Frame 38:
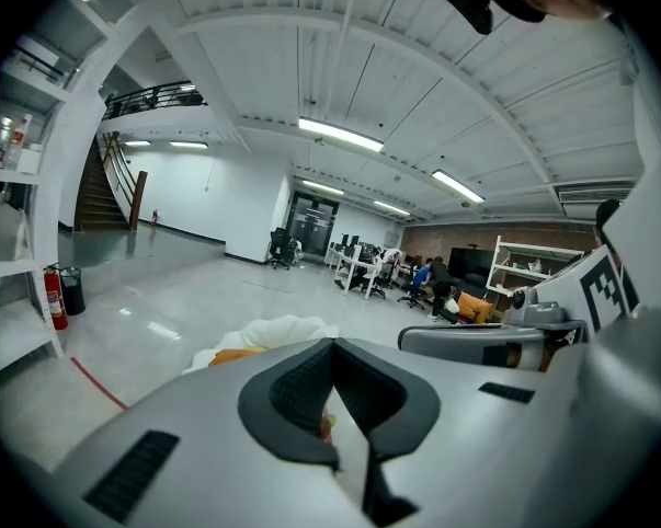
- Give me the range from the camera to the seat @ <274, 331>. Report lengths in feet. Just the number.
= 3.4
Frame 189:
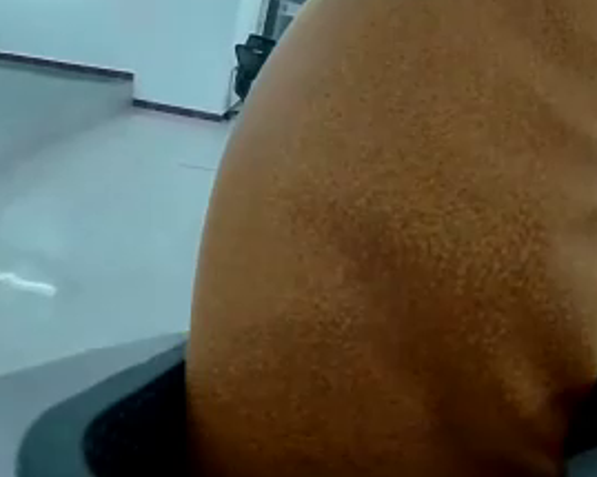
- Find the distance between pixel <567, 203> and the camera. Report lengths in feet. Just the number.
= 0.2
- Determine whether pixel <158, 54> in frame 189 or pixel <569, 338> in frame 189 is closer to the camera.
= pixel <569, 338> in frame 189
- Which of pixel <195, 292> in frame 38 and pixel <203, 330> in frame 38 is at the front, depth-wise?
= pixel <203, 330> in frame 38
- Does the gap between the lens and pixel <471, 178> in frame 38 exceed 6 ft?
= yes
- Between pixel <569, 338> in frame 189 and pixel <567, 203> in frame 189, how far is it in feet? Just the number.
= 0.1
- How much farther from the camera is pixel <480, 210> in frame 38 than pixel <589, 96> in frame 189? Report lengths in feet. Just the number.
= 9.8
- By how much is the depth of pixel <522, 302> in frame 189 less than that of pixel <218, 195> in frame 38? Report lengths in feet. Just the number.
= 11.0
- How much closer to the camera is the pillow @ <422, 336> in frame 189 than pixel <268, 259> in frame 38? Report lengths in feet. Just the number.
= 13.7
